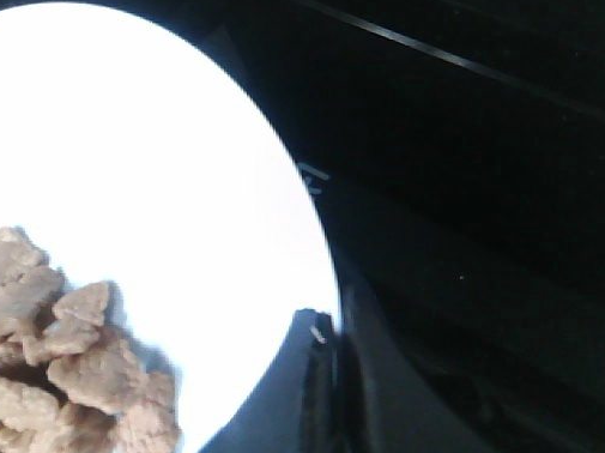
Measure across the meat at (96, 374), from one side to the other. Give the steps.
Physical span ≈ 1.7 cm
Opposite edges: (84, 354), (119, 411)
Span in the image = √((119 − 84)² + (411 − 354)²) = 67 px
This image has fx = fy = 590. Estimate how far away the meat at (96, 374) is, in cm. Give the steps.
Depth = focal length × physical span / span in the image = 590 × 1.7 / 67 = 15.0 cm
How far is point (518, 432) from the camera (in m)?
0.175
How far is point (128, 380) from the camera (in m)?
0.146
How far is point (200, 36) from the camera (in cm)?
24.5
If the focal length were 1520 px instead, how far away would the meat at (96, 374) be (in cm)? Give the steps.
Depth = focal length × physical span / span in the image = 1520 × 1.7 / 67 = 38.6 cm
